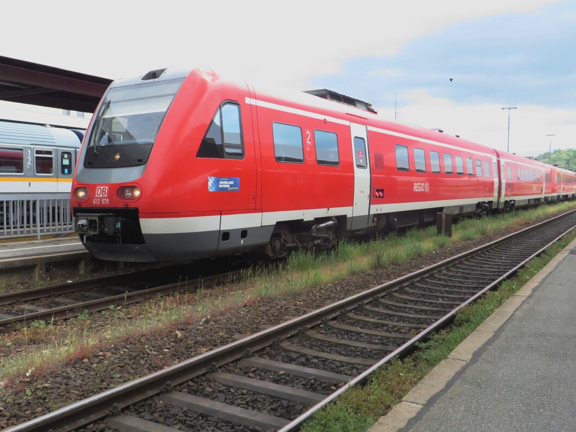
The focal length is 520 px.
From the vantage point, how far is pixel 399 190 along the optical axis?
13.7 meters

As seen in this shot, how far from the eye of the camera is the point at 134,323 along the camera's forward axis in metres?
6.20

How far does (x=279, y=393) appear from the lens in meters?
4.22

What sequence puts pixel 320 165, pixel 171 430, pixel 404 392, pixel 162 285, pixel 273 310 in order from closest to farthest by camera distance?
pixel 171 430 < pixel 404 392 < pixel 273 310 < pixel 162 285 < pixel 320 165

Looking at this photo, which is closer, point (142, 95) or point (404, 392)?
point (404, 392)

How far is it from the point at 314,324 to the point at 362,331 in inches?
22.0

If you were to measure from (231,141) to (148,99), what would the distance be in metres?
1.39

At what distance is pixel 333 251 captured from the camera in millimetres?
11075

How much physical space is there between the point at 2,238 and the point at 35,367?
6844 mm

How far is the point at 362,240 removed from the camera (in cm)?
1428

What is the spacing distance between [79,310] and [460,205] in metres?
15.1

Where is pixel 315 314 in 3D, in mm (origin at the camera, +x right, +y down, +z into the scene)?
(330, 1174, 6250)

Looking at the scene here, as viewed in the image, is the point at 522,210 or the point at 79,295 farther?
the point at 522,210

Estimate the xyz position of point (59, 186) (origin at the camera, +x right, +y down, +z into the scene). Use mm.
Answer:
(-7778, -1019, 17557)

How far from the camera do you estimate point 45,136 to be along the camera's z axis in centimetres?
1716

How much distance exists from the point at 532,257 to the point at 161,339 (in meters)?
9.30

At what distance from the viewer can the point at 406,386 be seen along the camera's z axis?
14.2ft

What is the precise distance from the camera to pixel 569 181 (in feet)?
168

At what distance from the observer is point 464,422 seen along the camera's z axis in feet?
11.8

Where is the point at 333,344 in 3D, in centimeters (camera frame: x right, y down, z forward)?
(49, 138, 560)

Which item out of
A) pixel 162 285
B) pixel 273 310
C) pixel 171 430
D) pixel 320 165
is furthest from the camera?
pixel 320 165

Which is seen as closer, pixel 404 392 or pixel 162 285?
pixel 404 392

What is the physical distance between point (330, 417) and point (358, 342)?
2.11 m
